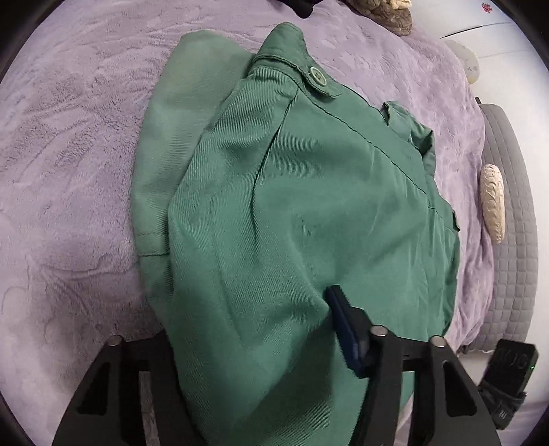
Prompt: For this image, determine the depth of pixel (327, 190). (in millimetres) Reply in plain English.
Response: The distance between the camera and pixel (327, 190) comes out to 110 millimetres.

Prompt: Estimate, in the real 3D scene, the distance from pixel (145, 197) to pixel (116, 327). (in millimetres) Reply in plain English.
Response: The direct distance between pixel (145, 197) and pixel (116, 327) works out to 60 millimetres.

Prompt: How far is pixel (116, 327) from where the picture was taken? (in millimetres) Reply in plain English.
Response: The depth of pixel (116, 327) is 69 millimetres.

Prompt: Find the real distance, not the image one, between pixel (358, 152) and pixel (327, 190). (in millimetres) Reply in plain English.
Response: The distance of pixel (358, 152) from pixel (327, 190) is about 38 millimetres.

